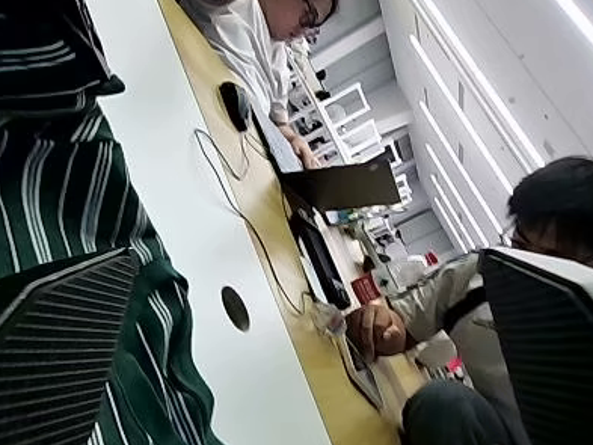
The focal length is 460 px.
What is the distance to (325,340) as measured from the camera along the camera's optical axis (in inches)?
26.00

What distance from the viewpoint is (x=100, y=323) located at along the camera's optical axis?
87 millimetres

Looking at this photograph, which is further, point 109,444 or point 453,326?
point 453,326

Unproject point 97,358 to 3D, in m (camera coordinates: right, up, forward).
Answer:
(-0.037, -0.025, 0.087)

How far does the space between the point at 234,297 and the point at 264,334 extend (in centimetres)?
5.6

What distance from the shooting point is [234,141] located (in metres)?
0.741

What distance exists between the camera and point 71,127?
255 millimetres

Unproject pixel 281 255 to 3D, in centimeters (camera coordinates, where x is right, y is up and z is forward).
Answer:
(-2.2, -4.8, 66.3)

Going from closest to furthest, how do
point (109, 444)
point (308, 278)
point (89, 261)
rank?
1. point (89, 261)
2. point (109, 444)
3. point (308, 278)

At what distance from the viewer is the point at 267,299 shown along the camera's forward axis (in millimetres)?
518

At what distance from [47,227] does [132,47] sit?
0.351 metres

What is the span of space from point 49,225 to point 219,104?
559 mm

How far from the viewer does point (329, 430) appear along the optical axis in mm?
501

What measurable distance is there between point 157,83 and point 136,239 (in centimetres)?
29.4

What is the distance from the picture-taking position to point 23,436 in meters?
0.067

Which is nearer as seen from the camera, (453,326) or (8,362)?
(8,362)

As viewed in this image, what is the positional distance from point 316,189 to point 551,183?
48.0cm

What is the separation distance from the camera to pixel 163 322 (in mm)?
281

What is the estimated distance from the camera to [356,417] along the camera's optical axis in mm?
612

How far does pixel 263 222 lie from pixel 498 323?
1.905ft

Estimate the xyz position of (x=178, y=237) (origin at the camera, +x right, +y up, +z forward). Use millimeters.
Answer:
(-102, -13, 402)

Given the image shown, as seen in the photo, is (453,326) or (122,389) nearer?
(122,389)

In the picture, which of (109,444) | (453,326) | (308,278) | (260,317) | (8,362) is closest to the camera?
(8,362)
